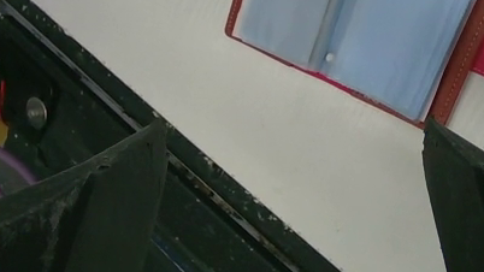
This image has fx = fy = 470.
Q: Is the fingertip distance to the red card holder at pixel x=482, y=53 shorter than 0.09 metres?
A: No.
